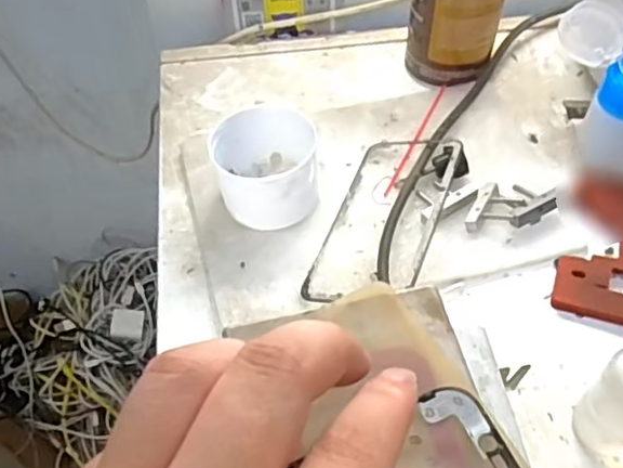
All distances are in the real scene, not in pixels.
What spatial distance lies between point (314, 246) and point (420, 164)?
94mm

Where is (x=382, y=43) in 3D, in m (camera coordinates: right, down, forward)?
(0.057, -0.152, 0.550)

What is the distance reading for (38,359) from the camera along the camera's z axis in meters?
0.891

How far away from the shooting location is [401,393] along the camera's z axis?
6.66 inches

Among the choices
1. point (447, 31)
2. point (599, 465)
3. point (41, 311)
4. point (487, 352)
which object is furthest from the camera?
point (41, 311)

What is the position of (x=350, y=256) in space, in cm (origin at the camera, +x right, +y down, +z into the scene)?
(2.4, 1.4, 41.1)

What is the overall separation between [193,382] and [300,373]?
2.3 centimetres

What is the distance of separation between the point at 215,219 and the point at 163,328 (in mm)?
82

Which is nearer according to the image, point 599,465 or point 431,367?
point 431,367

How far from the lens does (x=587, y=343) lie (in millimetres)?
379

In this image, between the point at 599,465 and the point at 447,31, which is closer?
the point at 599,465

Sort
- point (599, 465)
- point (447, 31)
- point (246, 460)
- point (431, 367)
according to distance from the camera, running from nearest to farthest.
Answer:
point (246, 460) → point (431, 367) → point (599, 465) → point (447, 31)

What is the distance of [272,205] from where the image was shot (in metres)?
0.408

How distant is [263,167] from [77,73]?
0.434 meters

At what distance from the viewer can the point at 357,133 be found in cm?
47.6

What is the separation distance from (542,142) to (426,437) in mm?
337

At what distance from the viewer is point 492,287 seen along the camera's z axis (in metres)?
0.405

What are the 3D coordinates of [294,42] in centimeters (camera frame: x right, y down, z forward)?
(-1.4, -15.3, 55.1)

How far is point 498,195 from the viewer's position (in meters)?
0.434

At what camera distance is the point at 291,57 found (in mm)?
541

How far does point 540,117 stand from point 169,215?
0.903 ft

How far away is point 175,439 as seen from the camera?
0.434ft
